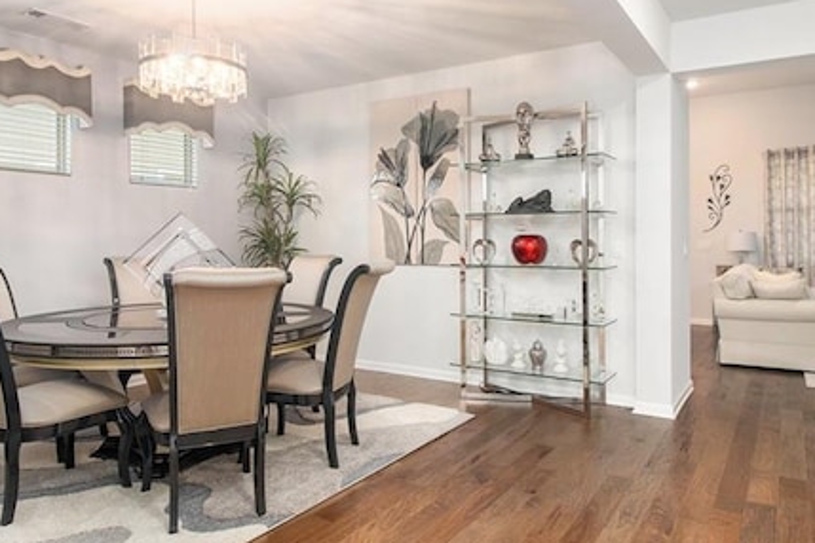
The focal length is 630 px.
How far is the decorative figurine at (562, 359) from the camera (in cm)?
468.2
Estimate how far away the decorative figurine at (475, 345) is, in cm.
509.4
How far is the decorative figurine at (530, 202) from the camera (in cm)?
463.7
